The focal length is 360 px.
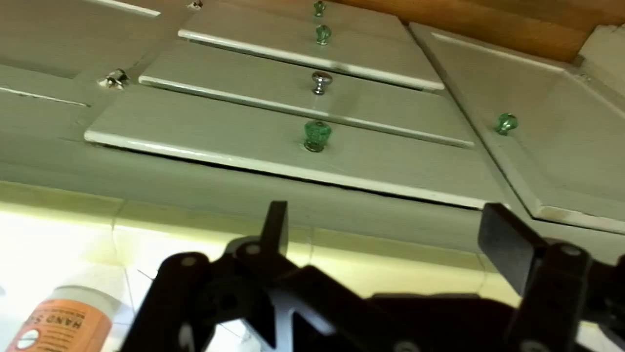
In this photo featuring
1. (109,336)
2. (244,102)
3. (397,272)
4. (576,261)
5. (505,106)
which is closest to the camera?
(576,261)

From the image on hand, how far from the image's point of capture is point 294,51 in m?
0.600

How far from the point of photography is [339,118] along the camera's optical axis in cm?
47.5

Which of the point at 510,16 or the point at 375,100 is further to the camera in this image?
the point at 510,16

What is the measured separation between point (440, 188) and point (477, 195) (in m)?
0.044

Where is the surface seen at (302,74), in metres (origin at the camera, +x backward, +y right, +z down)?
(-0.556, -0.018, -0.160)

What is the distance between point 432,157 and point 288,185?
19.1cm

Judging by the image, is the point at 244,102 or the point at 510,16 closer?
the point at 244,102

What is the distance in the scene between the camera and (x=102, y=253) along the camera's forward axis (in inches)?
11.53

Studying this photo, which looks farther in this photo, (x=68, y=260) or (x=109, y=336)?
(x=109, y=336)

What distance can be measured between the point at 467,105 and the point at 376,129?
21.4 cm

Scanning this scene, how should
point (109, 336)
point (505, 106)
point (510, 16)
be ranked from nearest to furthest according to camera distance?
point (109, 336), point (505, 106), point (510, 16)

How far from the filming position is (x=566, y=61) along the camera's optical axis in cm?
107.1

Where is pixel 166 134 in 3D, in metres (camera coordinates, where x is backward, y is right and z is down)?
(-0.373, -0.153, -0.045)

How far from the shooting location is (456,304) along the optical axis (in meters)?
0.093

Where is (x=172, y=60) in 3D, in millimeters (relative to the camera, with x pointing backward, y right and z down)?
(-503, -199, -164)

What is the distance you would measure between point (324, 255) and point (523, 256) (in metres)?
0.181

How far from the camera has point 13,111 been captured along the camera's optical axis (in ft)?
1.221

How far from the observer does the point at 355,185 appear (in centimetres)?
37.9

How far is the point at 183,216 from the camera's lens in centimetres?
29.1

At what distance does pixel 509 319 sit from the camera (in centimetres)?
8.6

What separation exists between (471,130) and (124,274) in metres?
0.495

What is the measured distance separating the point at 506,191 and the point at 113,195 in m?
0.424
